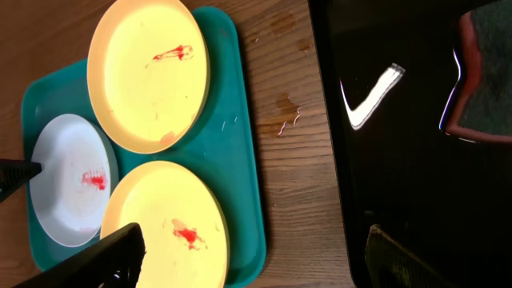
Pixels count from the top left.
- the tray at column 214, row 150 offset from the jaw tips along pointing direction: 19 centimeters.
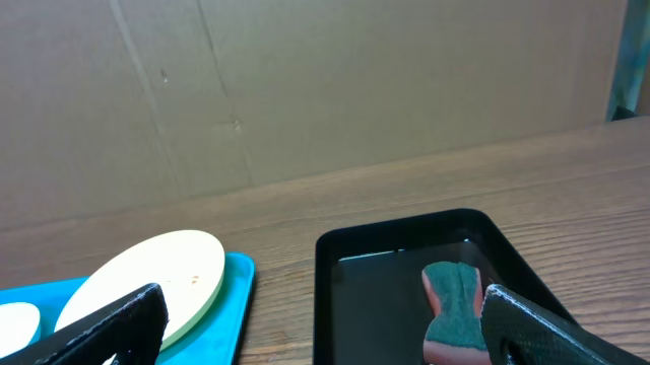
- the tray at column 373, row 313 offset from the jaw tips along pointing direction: 16 centimeters.
